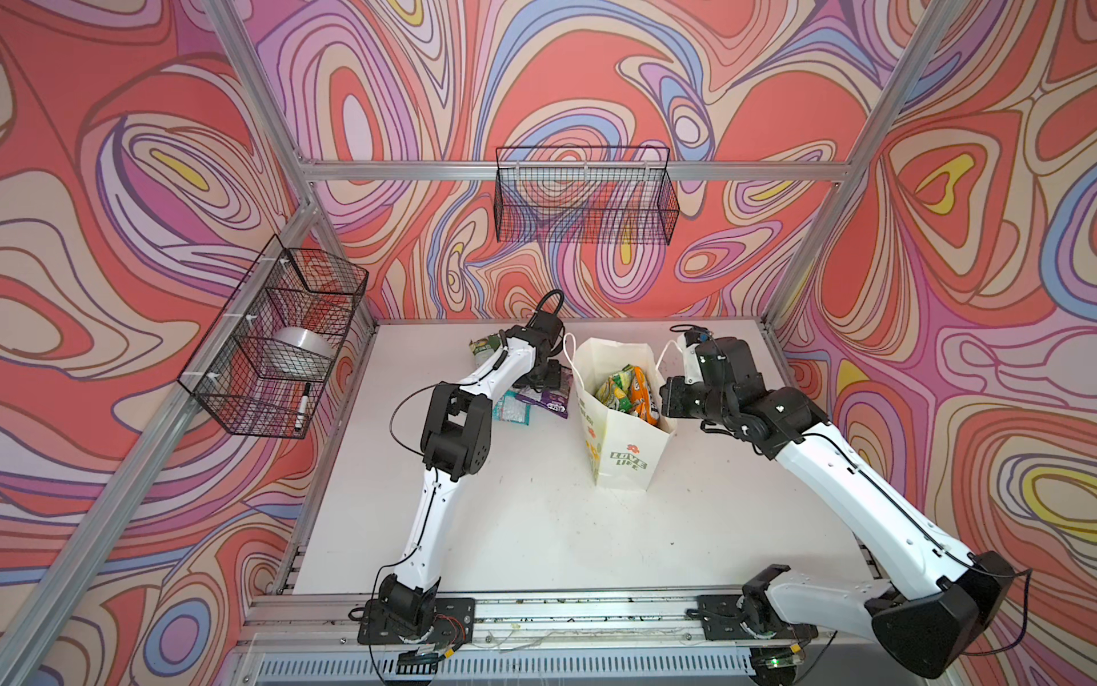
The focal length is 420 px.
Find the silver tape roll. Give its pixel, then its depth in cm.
(305, 342), 74.8 cm
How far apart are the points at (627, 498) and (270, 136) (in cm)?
104.0
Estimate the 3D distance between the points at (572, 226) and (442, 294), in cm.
42.1
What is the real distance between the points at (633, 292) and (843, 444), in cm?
79.9
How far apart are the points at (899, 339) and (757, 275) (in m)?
0.43
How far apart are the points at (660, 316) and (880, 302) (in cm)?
53.8
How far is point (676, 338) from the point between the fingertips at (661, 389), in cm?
10.8
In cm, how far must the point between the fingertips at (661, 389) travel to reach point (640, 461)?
15.0
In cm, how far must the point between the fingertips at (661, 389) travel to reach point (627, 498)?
27.7
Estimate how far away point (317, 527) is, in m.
0.86
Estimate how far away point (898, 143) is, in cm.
82.8
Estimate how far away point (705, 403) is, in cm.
61.4
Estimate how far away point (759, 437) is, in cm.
50.4
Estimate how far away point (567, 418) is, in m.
1.01
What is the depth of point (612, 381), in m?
0.87
